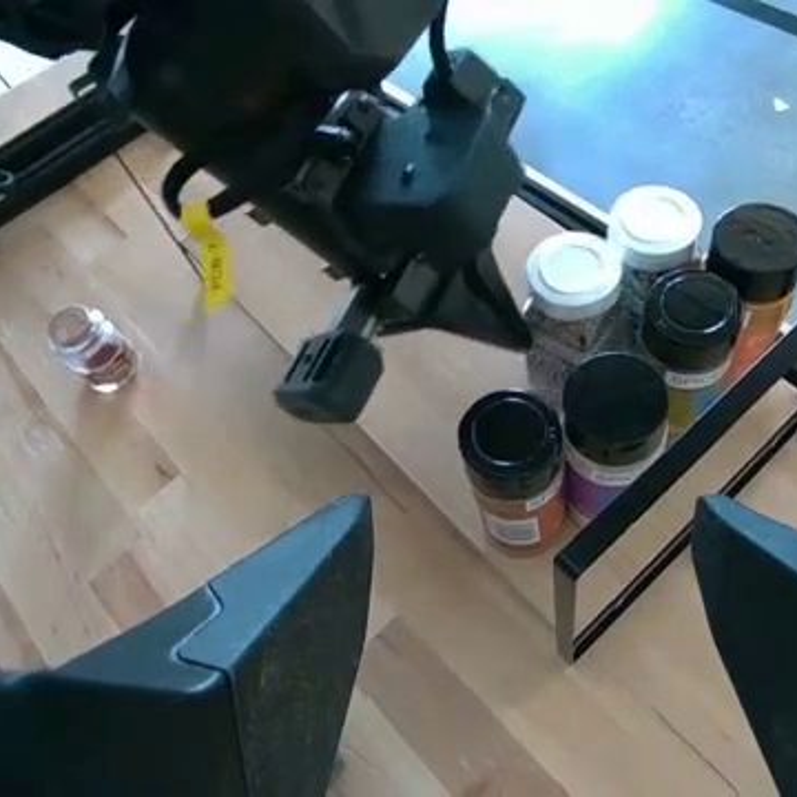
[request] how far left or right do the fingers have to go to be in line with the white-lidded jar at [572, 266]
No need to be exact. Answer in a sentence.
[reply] Compared with the fingertips, the white-lidded jar at [572, 266] sits off to the side by 4 centimeters to the right.
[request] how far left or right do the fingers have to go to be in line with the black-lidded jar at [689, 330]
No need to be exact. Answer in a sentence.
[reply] Compared with the fingertips, the black-lidded jar at [689, 330] sits off to the side by 9 centimeters to the right.
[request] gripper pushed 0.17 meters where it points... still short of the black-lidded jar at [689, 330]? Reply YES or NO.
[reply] YES.
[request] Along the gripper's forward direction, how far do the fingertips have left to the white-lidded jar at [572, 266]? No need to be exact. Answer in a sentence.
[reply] Projected onto the approach axis, the distance from the fingertips to the white-lidded jar at [572, 266] comes to 25 centimeters.
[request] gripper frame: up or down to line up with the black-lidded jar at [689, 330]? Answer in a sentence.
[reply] In the end effector's frame, pointing straight at the black-lidded jar at [689, 330] requires the gripper to move down.
